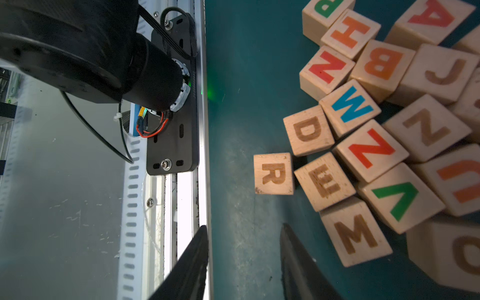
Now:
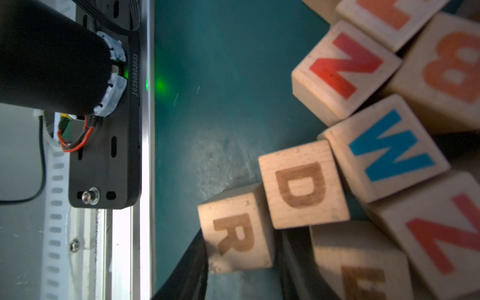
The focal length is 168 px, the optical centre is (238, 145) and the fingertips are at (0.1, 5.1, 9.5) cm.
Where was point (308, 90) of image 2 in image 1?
[309, 81]
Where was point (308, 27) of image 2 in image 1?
[307, 49]
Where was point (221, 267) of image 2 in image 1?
[262, 190]
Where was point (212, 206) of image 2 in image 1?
[263, 156]
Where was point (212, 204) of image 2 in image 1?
[263, 155]
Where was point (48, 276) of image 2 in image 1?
[127, 230]
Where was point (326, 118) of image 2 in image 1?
[318, 96]
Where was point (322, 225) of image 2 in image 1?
[318, 151]
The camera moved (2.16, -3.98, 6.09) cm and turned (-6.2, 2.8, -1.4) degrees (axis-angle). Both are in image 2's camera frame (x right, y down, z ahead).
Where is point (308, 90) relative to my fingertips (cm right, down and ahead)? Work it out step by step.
Match in image 1: (309, 81)
Lens distortion: small, but non-square pixels can throw off triangulation
Depth: about 7.7 cm
Right of the camera: about 3.2 cm
Down from the camera: about -2.3 cm
Offset = (right, down, depth) - fingertips = (3.2, -2.3, 7.7) - (0.1, 5.1, 9.5) = (3.1, -7.4, -1.8) cm
Between the fingers? no
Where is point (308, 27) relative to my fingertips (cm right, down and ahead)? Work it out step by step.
Match in image 1: (307, 49)
Lens distortion: small
Corrected for the turn = (307, 49) rotated by (6.2, -2.8, 1.4) degrees = (305, 27)
Parallax in x = 305 - 308 = -3 px, too small to triangulate
Depth: about 10.3 cm
Right of the camera: about 4.3 cm
Down from the camera: about -6.7 cm
Offset = (right, down, depth) - fingertips = (4.3, -6.7, 10.3) - (0.1, 5.1, 9.5) = (4.2, -11.8, 0.8) cm
Between the fingers? no
